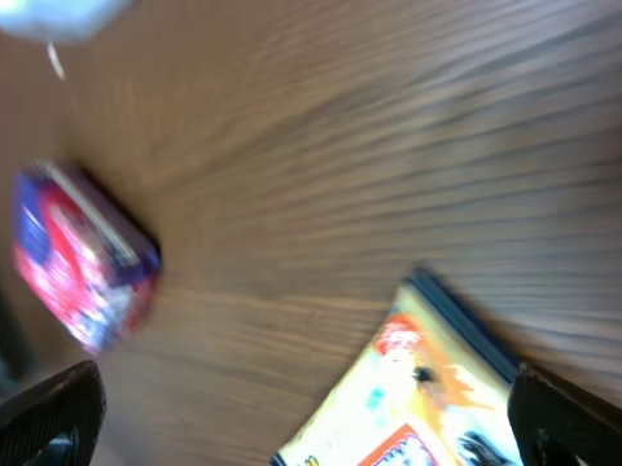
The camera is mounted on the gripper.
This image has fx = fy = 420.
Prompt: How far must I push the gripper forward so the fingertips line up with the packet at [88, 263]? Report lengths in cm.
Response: approx. 19.7 centimeters

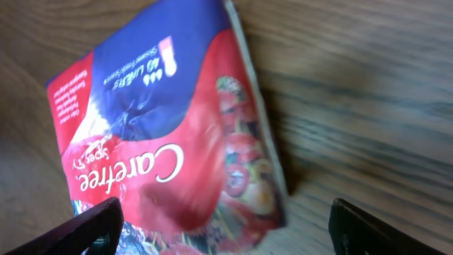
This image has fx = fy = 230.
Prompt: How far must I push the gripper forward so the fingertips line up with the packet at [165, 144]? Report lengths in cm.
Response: approx. 1.3 centimeters

